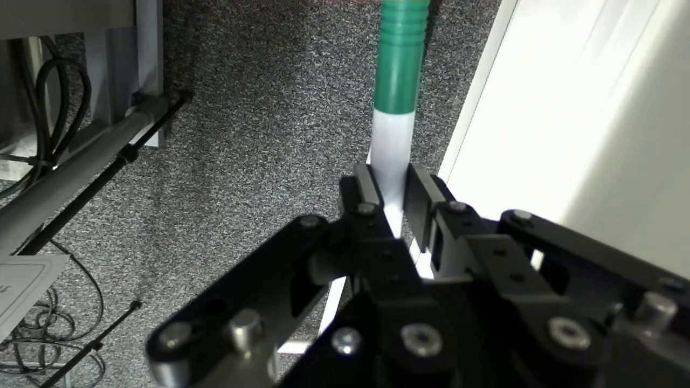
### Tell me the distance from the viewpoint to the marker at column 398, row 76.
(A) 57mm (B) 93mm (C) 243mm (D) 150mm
D

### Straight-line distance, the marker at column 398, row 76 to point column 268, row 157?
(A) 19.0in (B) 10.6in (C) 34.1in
C

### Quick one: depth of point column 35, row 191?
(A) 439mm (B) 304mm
A

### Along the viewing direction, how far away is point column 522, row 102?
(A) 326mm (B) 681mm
A

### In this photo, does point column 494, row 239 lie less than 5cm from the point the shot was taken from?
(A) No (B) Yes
A

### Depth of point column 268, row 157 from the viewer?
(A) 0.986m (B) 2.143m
A

